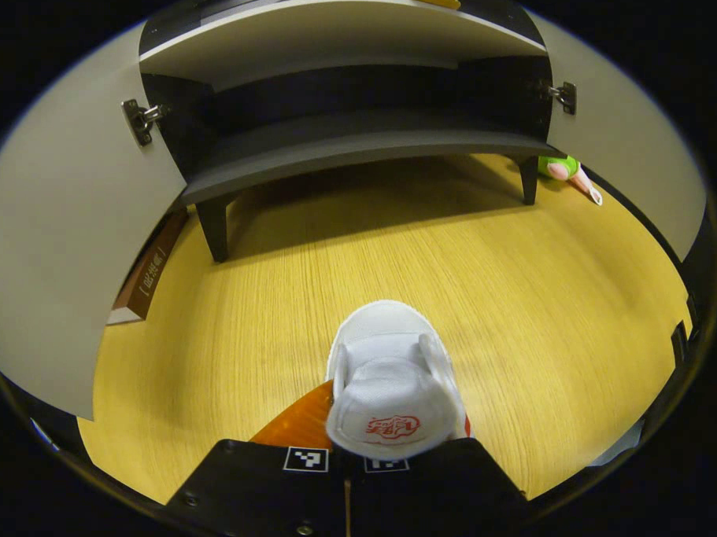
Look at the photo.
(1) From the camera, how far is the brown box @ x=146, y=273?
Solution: about 25.8 centimeters
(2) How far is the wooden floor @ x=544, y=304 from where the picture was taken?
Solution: about 20.6 centimeters
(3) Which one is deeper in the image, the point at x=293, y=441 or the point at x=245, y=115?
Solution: the point at x=245, y=115
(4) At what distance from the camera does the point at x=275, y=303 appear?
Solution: about 24.7 centimeters
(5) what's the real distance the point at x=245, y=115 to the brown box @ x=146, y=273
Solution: about 34.0 centimeters
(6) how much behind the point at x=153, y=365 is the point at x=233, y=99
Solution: about 10.3 centimeters
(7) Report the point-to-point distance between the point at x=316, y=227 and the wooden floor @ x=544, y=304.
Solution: about 29.0 centimeters
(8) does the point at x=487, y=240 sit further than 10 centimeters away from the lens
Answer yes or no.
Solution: yes
